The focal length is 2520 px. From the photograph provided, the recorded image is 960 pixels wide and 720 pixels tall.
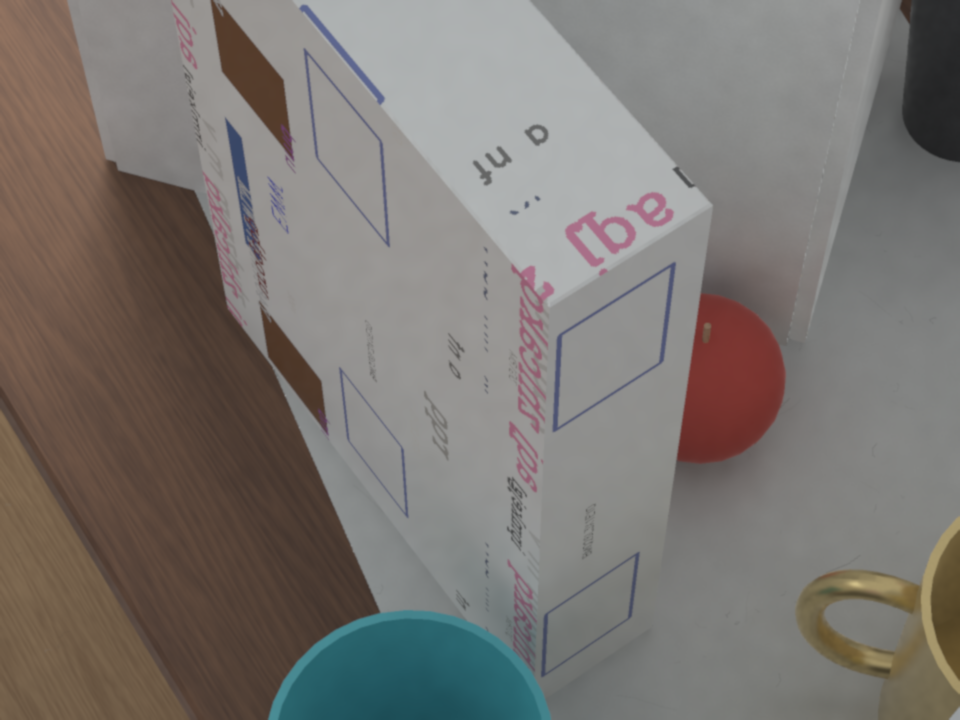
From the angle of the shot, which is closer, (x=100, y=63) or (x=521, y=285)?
(x=521, y=285)

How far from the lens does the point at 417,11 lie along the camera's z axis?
2.246ft

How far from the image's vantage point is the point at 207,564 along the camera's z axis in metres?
0.918

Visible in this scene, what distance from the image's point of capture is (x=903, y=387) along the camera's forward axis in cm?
95.1

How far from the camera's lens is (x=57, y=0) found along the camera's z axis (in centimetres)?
104.0

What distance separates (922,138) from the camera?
99.7 centimetres

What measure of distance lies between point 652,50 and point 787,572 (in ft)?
0.683

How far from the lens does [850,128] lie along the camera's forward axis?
833 millimetres

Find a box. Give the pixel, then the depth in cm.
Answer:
[463, 290], 69.6 cm

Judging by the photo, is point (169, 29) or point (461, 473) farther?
point (169, 29)

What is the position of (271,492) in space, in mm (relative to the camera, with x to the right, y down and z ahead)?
(-77, 49, 932)

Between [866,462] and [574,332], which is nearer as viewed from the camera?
[574,332]

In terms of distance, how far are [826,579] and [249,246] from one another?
232 mm

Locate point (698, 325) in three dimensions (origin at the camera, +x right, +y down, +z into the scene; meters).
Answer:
(0.078, -0.012, 0.899)

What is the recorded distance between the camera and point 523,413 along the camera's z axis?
0.709 metres

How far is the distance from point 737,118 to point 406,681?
21.9cm

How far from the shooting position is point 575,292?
643 mm

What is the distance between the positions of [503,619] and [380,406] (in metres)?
0.085
